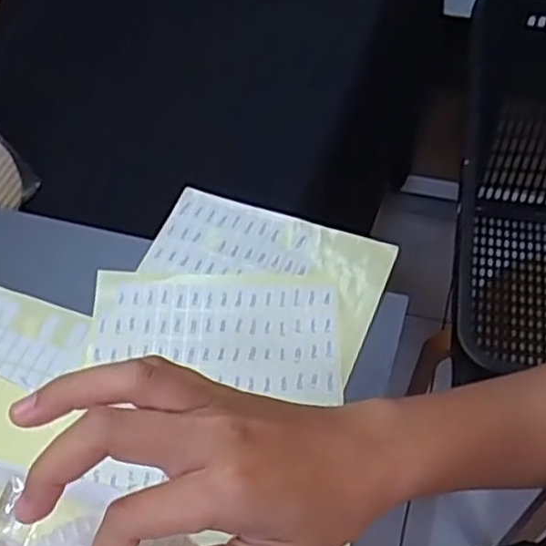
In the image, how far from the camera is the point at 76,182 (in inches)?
77.46

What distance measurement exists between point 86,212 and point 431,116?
0.99m

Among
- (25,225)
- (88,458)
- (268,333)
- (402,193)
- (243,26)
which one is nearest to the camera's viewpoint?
(88,458)

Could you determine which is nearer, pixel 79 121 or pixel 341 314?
pixel 341 314

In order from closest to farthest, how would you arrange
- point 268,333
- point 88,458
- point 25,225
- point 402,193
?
point 88,458, point 268,333, point 25,225, point 402,193

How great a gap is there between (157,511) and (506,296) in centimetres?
91.9

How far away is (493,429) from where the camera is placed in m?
0.30

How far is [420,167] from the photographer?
1.65 m

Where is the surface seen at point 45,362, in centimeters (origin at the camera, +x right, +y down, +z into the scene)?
(-14.7, 5.8, 44.8)

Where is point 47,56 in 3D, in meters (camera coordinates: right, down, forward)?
(-0.491, -0.457, 1.631)

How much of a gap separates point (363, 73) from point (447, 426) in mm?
1373

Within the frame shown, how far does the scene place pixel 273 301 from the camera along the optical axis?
48.2 centimetres

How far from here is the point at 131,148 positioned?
1.88 metres

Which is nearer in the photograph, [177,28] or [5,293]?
[5,293]

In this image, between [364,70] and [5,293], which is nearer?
[5,293]

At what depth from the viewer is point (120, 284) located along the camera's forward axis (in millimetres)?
483

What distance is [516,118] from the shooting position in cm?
105.4

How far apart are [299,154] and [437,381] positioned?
87.5 centimetres

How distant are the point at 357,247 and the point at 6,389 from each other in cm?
25.4

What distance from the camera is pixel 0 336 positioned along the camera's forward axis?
459 mm

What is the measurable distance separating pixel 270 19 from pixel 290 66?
0.12m

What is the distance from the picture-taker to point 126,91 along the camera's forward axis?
1732 millimetres

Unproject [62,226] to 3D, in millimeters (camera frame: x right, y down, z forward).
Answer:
(-153, -31, 522)
